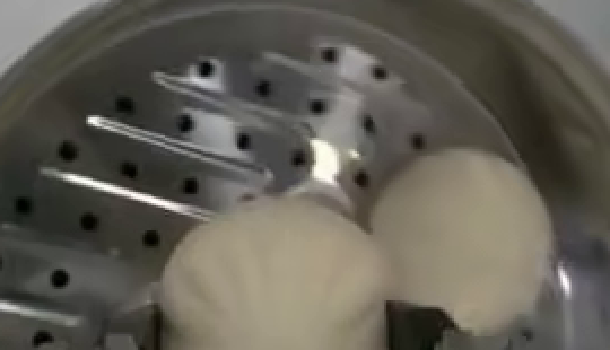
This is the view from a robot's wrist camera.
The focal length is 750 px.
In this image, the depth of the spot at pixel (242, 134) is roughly 29.9 cm.
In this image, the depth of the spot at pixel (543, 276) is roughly 30.8 cm.
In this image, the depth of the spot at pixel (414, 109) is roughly 33.0 cm.
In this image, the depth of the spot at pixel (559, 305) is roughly 34.4 cm.
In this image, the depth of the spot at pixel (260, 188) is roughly 30.1 cm.
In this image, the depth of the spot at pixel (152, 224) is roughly 28.4 cm.
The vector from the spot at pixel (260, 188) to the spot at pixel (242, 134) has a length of 2.3 cm.
